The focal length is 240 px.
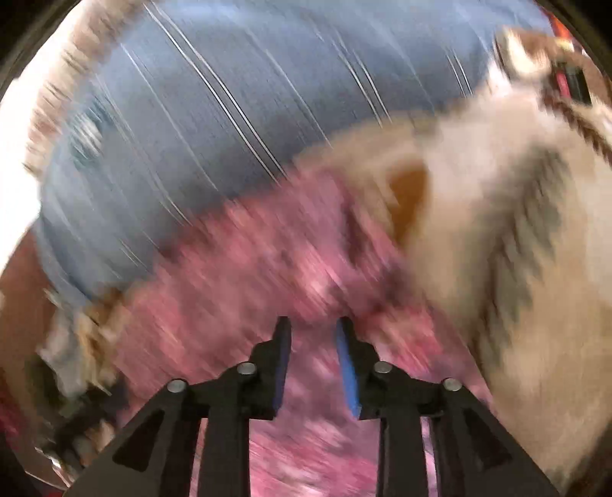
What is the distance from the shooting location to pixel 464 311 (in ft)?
0.33

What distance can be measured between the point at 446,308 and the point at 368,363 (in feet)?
0.20

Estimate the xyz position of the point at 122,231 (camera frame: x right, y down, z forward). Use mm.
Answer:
(-321, -49, 310)

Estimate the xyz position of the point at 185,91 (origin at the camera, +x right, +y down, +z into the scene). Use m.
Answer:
(-0.161, -0.223, 0.219)

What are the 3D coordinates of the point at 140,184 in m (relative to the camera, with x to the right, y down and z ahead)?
(-0.255, -0.116, 0.277)

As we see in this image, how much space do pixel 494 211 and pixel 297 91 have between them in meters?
0.25

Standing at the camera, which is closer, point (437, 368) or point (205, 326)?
point (437, 368)

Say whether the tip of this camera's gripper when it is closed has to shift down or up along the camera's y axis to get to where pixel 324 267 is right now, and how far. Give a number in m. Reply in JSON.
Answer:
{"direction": "up", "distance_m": 0.032}

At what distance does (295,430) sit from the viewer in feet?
0.34

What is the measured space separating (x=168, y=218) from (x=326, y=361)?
0.31m

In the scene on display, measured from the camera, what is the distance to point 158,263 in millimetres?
320

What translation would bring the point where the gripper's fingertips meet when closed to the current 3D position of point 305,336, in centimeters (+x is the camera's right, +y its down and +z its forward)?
(-0.2, 0.8, 0.1)

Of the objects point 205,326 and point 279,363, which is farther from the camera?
point 205,326

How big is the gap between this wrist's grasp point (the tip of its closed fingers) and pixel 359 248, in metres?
0.05

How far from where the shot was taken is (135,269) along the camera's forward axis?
0.35 meters

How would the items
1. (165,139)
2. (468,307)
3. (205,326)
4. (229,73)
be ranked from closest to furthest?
1. (468,307)
2. (205,326)
3. (229,73)
4. (165,139)

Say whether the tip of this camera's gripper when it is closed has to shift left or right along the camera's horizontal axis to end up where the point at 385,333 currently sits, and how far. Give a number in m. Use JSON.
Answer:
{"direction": "right", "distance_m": 0.036}

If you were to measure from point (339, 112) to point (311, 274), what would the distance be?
0.717ft

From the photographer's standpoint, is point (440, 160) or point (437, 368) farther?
point (440, 160)

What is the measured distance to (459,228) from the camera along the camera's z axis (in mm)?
126

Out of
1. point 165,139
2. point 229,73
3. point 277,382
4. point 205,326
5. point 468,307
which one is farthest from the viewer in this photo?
point 165,139

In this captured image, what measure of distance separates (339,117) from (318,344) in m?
0.26

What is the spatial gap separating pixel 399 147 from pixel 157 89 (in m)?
0.33

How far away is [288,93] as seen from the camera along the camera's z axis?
0.756 ft

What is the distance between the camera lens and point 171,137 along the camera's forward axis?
250mm

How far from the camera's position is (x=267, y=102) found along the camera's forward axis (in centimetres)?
23.6

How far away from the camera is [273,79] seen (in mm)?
219
